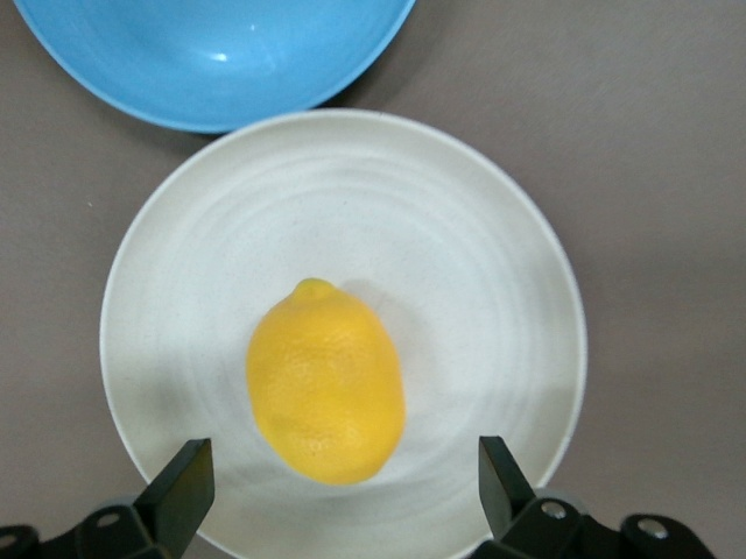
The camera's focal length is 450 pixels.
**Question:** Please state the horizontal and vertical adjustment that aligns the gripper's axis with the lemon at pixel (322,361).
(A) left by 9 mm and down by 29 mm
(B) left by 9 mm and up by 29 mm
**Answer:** B

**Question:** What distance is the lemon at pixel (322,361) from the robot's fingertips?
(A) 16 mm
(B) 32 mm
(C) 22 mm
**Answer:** B

